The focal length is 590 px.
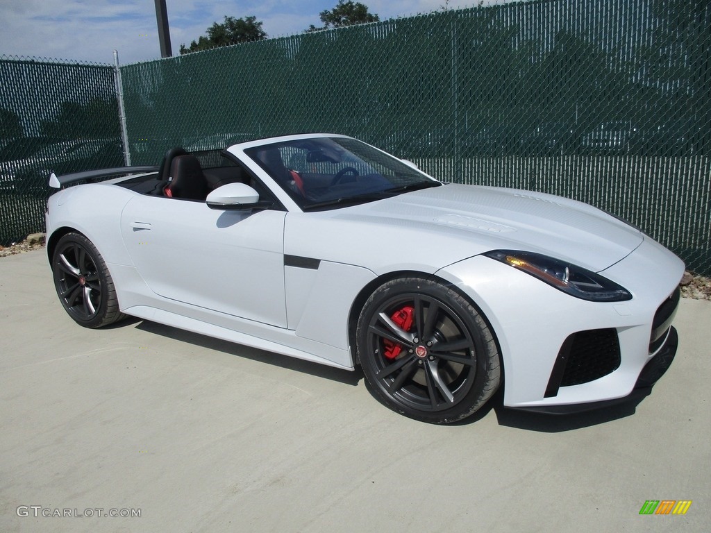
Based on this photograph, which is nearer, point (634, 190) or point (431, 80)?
point (634, 190)

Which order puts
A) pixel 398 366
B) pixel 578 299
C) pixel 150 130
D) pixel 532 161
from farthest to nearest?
pixel 150 130, pixel 532 161, pixel 398 366, pixel 578 299

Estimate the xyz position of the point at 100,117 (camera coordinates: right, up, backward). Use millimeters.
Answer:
(-3920, 2288, -9000)

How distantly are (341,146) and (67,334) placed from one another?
254 cm

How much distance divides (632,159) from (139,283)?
4.38 metres

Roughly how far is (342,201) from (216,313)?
3.41 ft

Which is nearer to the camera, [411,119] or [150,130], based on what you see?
[411,119]

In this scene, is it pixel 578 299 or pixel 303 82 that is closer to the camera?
pixel 578 299

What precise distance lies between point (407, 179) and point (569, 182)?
7.90 feet

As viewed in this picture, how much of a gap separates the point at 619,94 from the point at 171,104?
6.30m

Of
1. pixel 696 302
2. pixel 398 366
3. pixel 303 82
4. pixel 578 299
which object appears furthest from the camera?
pixel 303 82

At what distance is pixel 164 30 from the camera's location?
10.1 meters

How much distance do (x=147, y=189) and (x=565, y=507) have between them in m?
3.39

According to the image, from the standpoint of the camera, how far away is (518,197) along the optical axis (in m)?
3.80

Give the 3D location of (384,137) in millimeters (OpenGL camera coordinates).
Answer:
(337, 1506, -6848)

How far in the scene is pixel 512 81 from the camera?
19.3ft

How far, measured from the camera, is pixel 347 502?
94.8 inches

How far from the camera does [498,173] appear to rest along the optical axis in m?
6.09

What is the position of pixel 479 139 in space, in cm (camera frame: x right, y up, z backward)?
(131, 134, -618)

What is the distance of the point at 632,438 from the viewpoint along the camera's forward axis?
2754mm

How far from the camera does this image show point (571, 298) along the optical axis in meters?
2.49

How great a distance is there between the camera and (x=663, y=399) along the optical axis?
123 inches

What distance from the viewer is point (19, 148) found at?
25.7 feet
